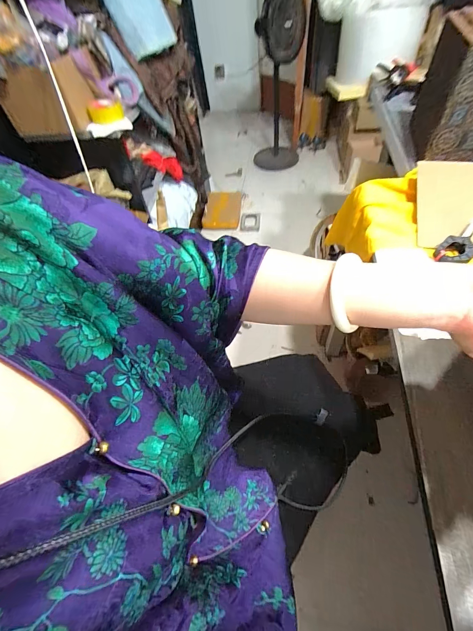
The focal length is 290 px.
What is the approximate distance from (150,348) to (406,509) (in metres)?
1.12

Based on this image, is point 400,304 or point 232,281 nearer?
point 400,304

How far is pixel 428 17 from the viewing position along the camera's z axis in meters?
1.89

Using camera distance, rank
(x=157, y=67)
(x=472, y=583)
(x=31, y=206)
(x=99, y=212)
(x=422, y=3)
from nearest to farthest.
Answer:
(x=31, y=206) → (x=99, y=212) → (x=472, y=583) → (x=157, y=67) → (x=422, y=3)

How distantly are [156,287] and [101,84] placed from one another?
0.98 metres

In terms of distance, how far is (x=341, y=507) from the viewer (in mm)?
1057

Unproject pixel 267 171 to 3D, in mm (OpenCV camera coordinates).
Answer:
(262, -1217, 2485)

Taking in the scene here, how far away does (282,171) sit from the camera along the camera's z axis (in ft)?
7.92

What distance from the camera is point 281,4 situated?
5.132 ft

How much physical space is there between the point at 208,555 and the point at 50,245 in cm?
34.2

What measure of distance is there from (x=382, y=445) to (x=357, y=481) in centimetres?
16.4

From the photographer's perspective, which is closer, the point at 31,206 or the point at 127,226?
the point at 31,206

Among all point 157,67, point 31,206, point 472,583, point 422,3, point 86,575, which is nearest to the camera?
point 86,575

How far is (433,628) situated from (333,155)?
109.99 inches

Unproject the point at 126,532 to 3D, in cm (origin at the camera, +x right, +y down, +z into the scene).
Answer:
(-7.7, 15.3, 20.7)

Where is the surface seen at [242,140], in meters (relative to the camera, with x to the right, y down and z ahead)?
(0.055, -1.528, 2.570)

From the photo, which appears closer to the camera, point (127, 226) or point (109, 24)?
point (127, 226)

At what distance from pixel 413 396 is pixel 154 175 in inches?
48.37

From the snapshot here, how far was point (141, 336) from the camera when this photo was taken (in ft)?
0.93

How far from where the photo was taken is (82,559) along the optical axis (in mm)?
180

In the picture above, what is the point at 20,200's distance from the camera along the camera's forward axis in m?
0.20

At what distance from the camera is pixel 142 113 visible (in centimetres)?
105.9

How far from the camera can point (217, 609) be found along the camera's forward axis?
0.793 feet
